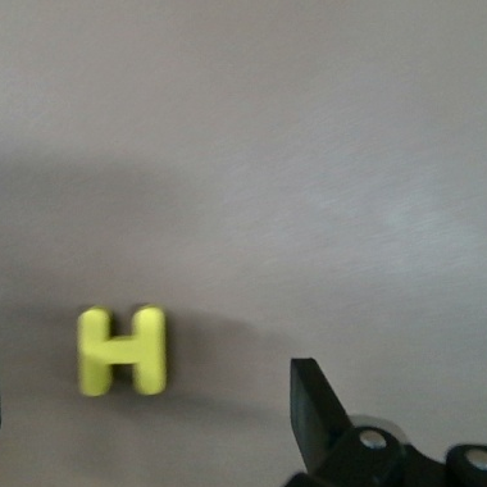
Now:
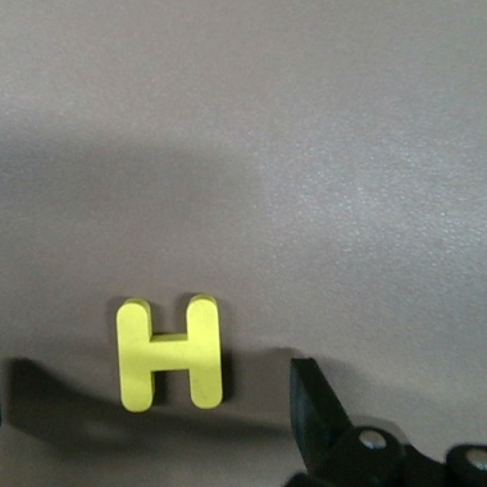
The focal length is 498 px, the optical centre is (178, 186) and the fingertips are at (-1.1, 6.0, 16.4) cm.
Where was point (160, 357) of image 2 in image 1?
[114, 353]
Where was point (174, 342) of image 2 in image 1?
[126, 342]
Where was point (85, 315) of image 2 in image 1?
[55, 318]
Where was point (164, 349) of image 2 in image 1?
[118, 347]
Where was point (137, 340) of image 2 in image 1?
[96, 339]
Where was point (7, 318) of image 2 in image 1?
out of view
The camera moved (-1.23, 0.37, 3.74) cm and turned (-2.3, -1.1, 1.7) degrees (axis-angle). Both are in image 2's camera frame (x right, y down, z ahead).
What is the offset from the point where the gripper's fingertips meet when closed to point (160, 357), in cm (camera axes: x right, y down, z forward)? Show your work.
Same point in image 1: (114, 353)
Lens distortion: small
With the camera's turn undone = (114, 353) rotated by (2.3, 1.1, -1.7) degrees = (129, 332)
Disparity in x = 129 - 160 = -31 px
Pixels from centre = 129 - 178 = -49 px
Depth = (focal length · move right - pixels from centre · move ahead) / disparity = (498 · (-1.23) - (-49) · 3.74) / (-31) = (-612.54 - (-183.26)) / (-31) = -429.28 / (-31) = 13.8 cm
Right of the camera = (x - centre x) · depth / focal length = (160 - 178) · 13.8 / 498 = -0.5 cm
Down from the camera = (y - centre y) · depth / focal length = (357 - 186) · 13.8 / 498 = 4.7 cm
Offset = (right, down, depth) - fingertips = (-0.5, 4.7, 13.8) - (-1.1, 6.0, 16.4) = (0.6, -1.3, -2.6) cm
Between the fingers? maybe
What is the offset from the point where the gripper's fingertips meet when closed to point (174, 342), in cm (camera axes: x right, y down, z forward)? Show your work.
Same point in image 1: (126, 342)
Lens distortion: small
With the camera's turn undone = (126, 342) rotated by (2.3, 1.1, -1.7) degrees = (140, 321)
Disparity in x = 140 - 174 = -34 px
Pixels from centre = 140 - 178 = -38 px
Depth = (focal length · move right - pixels from centre · move ahead) / disparity = (498 · (-1.23) - (-38) · 3.74) / (-34) = (-612.54 - (-142.12)) / (-34) = -470.42 / (-34) = 13.8 cm
Right of the camera = (x - centre x) · depth / focal length = (174 - 178) · 13.8 / 498 = -0.1 cm
Down from the camera = (y - centre y) · depth / focal length = (342 - 186) · 13.8 / 498 = 4.3 cm
Offset = (right, down, depth) - fingertips = (-0.1, 4.3, 13.8) - (-1.1, 6.0, 16.4) = (1.0, -1.7, -2.6) cm
Between the fingers? no
